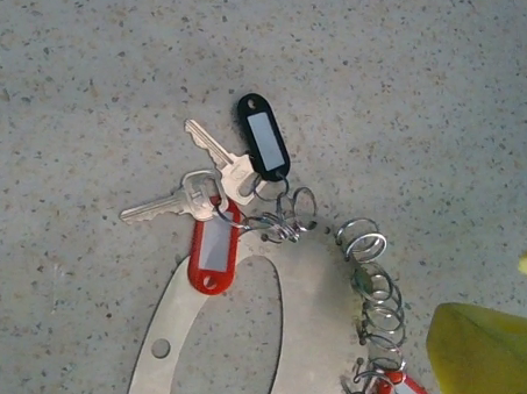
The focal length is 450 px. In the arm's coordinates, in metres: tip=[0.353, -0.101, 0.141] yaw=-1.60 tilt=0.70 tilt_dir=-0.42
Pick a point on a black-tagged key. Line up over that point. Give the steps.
Black-tagged key: at (269, 153)
Going straight down, the gripper lands at: (122, 271)
Error right in the picture ≈ 0.075 m
Error up in the picture ≈ 0.060 m
Picture right, in the arm's axes = (cos(yaw), sin(yaw)) = (cos(-1.60), sin(-1.60)) = (-0.029, -1.000)
Picture up, in the arm's axes = (-sin(yaw), cos(yaw)) = (1.000, -0.029)
Move = error right · picture right + error up · picture up = 0.075 · (-0.029, -1.000) + 0.060 · (1.000, -0.029) = (0.058, -0.077) m
New position = tip + move = (0.353, -0.101) + (0.058, -0.077) = (0.411, -0.178) m
Length of the move = √(0.058² + (-0.077)²) = 0.096 m
Lined up already (within 0.02 m)? 0.096 ≥ 0.02, so no
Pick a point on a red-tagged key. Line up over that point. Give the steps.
Red-tagged key: at (212, 264)
Going straight down, the gripper lands at: (122, 271)
Error right in the picture ≈ 0.044 m
Error up in the picture ≈ 0.003 m
Picture right, in the arm's axes = (cos(yaw), sin(yaw)) = (cos(-1.60), sin(-1.60)) = (-0.029, -1.000)
Picture up, in the arm's axes = (-sin(yaw), cos(yaw)) = (1.000, -0.029)
Move = error right · picture right + error up · picture up = 0.044 · (-0.029, -1.000) + 0.003 · (1.000, -0.029) = (0.002, -0.044) m
New position = tip + move = (0.353, -0.101) + (0.002, -0.044) = (0.355, -0.145) m
Length of the move = √(0.002² + (-0.044)²) = 0.044 m
Lined up already (within 0.02 m)? 0.044 ≥ 0.02, so no
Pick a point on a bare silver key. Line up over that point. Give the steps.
Bare silver key: at (235, 167)
Going straight down, the gripper lands at: (122, 271)
Error right in the picture ≈ 0.056 m
Error up in the picture ≈ 0.053 m
Picture right, in the arm's axes = (cos(yaw), sin(yaw)) = (cos(-1.60), sin(-1.60)) = (-0.029, -1.000)
Picture up, in the arm's axes = (-sin(yaw), cos(yaw)) = (1.000, -0.029)
Move = error right · picture right + error up · picture up = 0.056 · (-0.029, -1.000) + 0.053 · (1.000, -0.029) = (0.051, -0.058) m
New position = tip + move = (0.353, -0.101) + (0.051, -0.058) = (0.404, -0.159) m
Length of the move = √(0.051² + (-0.058)²) = 0.077 m
Lined up already (within 0.02 m)? 0.077 ≥ 0.02, so no
